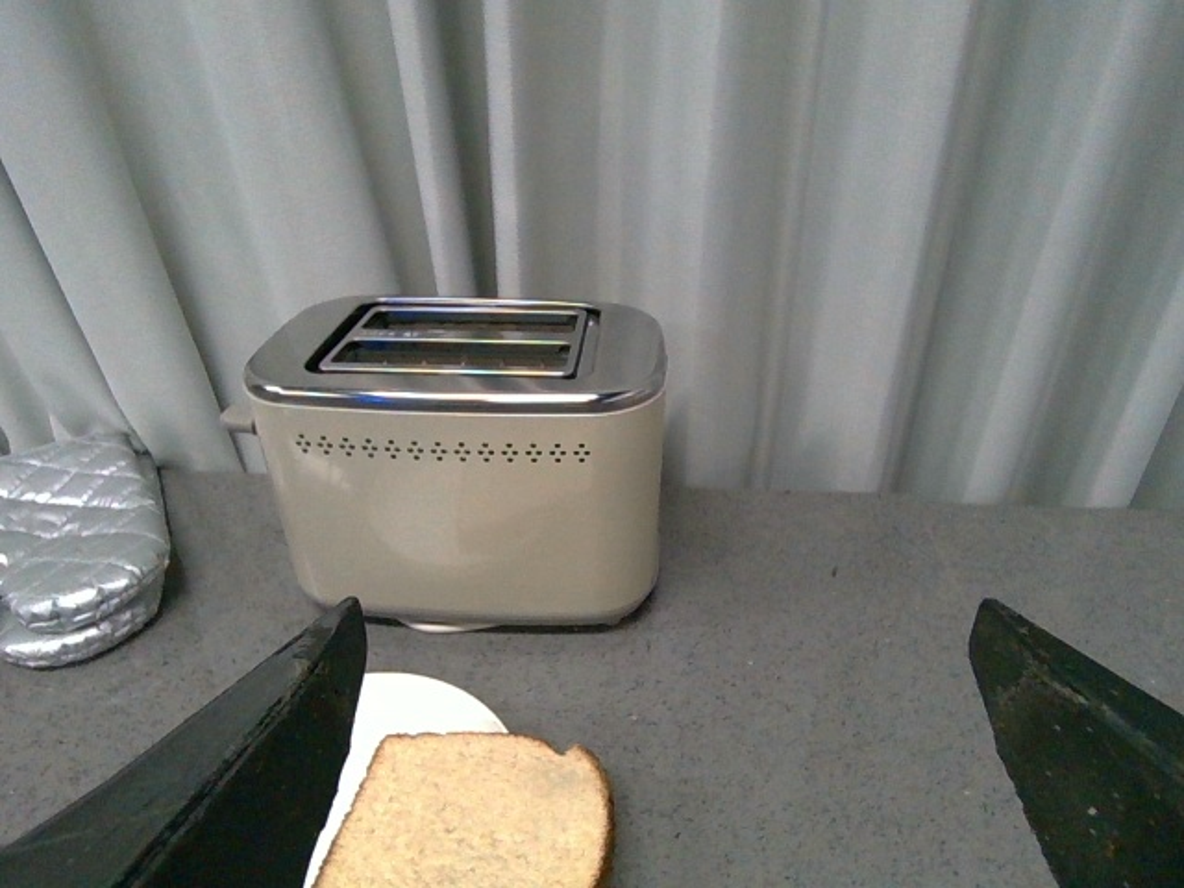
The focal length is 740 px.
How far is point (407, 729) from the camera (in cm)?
41.9
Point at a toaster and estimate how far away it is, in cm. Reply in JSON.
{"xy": [463, 448], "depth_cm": 41.0}
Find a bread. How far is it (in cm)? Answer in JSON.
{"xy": [454, 809], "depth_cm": 35.5}
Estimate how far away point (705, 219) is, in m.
0.535
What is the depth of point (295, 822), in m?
0.081
